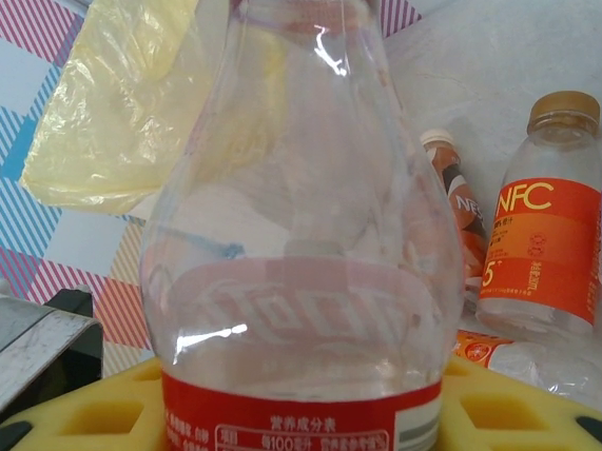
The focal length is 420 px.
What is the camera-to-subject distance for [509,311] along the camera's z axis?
22.8 centimetres

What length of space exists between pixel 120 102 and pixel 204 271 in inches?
9.83

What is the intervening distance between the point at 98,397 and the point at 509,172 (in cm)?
26.7

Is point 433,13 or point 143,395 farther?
point 433,13

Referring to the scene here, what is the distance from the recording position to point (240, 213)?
6.1 centimetres

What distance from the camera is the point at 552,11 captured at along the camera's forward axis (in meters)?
0.35

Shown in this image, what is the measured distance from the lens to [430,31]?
46.8cm

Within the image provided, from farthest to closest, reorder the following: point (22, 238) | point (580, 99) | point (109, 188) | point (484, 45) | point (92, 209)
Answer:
point (22, 238) → point (484, 45) → point (92, 209) → point (109, 188) → point (580, 99)

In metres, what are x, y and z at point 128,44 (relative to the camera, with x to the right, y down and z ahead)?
(-0.109, -0.114, 0.256)

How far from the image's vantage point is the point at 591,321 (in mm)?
218

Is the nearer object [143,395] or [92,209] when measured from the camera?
[143,395]

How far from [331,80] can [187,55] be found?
242mm

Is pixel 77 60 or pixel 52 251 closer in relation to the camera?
pixel 77 60

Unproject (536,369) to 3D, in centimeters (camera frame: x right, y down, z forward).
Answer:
(12.4, 7.6, 22.0)

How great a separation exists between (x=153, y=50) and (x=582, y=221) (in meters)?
0.28

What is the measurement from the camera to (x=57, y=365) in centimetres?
8.1

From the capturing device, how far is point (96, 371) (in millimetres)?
101

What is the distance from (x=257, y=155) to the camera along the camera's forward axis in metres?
0.06

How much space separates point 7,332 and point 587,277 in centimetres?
25.0

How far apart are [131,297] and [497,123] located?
53.5cm

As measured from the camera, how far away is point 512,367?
0.22 m

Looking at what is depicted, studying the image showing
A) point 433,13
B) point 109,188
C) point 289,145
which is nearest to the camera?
point 289,145

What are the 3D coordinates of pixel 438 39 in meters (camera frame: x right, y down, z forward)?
(0.151, -0.205, 0.452)
